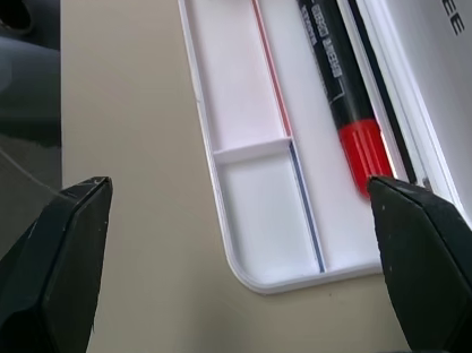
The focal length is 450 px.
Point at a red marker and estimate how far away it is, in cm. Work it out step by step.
Position in the image: (360, 134)
Endpoints: (323, 83), (359, 71)
Apparent span = √((359 − 323)² + (83 − 71)²) = 38 px
True span ≈ 1.6 cm
Depth = focal length × true span / apparent span = 450 × 1.6 / 38 = 18.9 cm
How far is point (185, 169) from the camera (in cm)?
21.0
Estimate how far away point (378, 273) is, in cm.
18.3
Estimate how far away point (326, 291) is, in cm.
18.4
